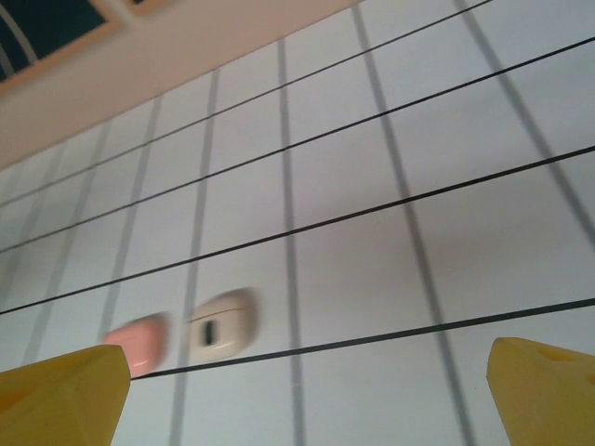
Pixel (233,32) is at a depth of 47 cm.
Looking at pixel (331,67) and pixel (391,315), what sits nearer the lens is pixel (391,315).
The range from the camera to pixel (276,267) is 30 cm.
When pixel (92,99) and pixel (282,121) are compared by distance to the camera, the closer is pixel (282,121).
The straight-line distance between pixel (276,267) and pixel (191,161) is 20 cm.
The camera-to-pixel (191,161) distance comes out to 43 cm.
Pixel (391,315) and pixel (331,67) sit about 29 cm from each other.
